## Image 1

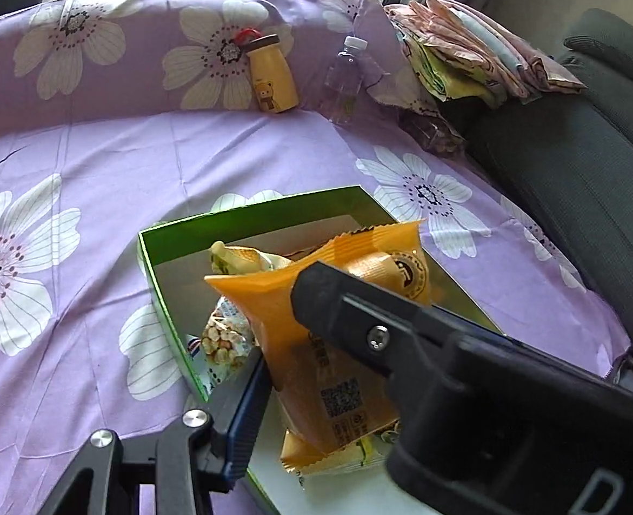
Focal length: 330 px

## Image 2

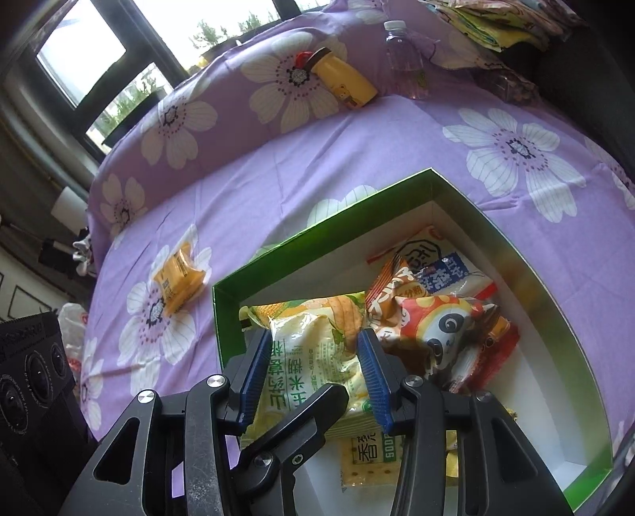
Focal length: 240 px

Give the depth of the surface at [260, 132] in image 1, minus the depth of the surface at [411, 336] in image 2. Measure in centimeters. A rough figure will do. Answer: 33 cm
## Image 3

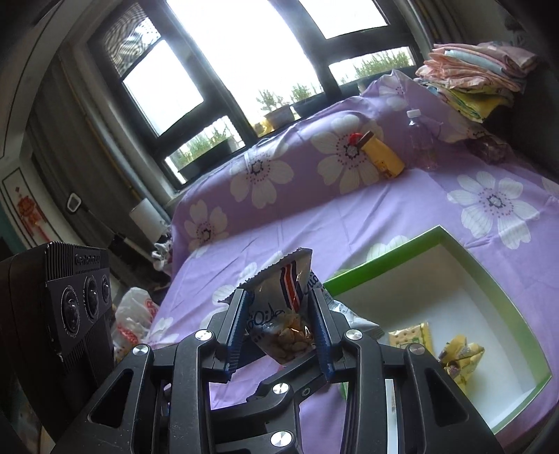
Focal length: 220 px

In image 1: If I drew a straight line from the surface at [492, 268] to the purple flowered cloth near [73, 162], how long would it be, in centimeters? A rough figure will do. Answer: 56 cm
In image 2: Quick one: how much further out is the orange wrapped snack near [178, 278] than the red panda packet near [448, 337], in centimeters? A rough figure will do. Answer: 17 cm
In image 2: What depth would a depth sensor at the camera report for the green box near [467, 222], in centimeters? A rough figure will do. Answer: 15 cm
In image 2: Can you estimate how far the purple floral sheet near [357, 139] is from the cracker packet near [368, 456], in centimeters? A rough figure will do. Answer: 36 cm
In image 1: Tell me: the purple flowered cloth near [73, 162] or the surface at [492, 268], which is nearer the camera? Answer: the purple flowered cloth near [73, 162]
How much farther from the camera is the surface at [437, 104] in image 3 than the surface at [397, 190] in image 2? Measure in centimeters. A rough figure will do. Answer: 21 cm
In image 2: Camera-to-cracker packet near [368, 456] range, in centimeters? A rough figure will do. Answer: 13 cm
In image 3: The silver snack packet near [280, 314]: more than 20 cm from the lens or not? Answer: no
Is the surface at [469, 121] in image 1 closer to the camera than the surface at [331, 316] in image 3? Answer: no
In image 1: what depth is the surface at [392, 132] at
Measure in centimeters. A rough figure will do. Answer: 62 cm
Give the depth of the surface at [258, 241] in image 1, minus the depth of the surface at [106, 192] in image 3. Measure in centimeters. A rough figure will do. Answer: -89 cm
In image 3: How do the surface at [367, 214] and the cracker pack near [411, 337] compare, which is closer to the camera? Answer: the cracker pack near [411, 337]
